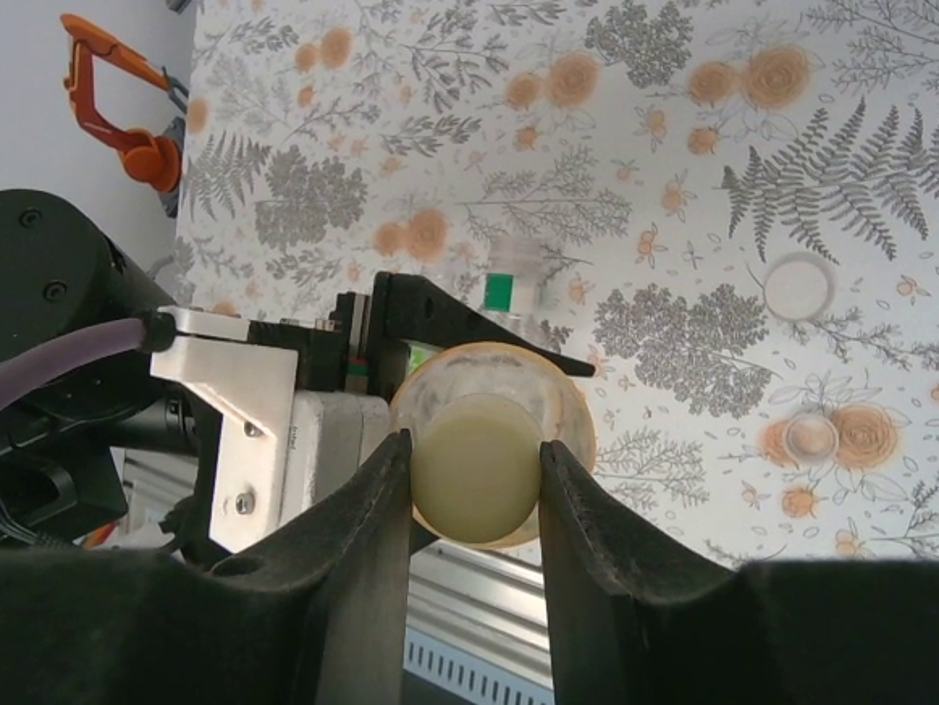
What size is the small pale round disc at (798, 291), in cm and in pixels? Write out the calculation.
True size ≈ 4.1 cm
Edge pixels: (798, 257), (798, 320)
Apparent size = 320 - 257 = 63 px
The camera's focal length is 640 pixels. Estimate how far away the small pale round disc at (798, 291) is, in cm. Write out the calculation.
Distance from the camera = focal length * true size / apparent size = 640 * 4.1 / 63 = 41.7 cm
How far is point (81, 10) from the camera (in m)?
0.688
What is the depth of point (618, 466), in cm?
47.1
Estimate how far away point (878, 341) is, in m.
0.386
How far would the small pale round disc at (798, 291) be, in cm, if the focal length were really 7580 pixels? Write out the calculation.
Distance from the camera = focal length * true size / apparent size = 7580 * 4.1 / 63 = 493.3 cm
